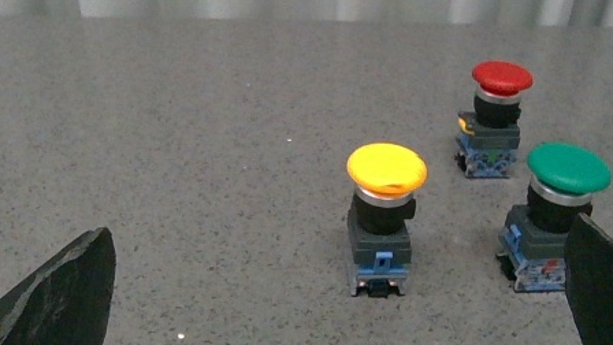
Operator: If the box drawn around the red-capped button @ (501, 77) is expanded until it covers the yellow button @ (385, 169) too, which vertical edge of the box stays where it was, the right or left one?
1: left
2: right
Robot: 2
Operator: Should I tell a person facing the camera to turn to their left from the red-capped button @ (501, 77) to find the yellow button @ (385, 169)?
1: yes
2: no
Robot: 2
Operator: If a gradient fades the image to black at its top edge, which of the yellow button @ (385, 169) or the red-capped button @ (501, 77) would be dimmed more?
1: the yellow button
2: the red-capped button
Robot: 2
